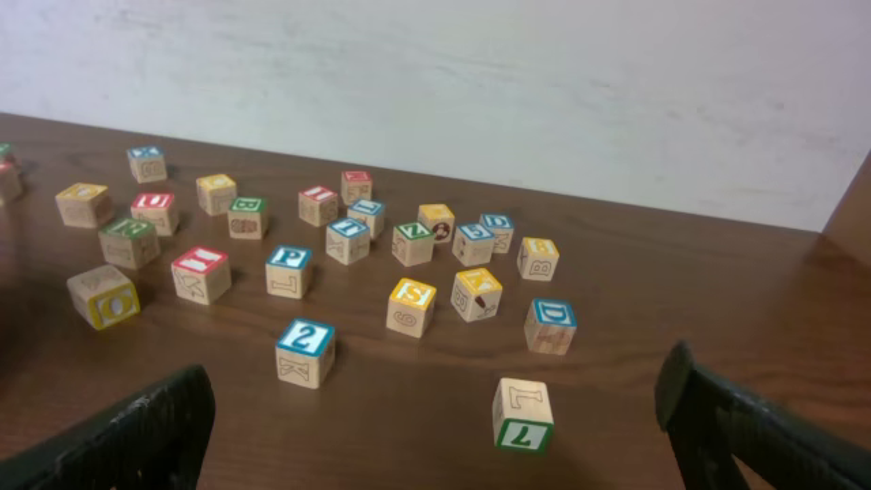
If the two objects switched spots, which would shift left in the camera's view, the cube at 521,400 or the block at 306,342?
The cube
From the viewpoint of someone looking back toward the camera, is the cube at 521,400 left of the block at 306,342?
Yes
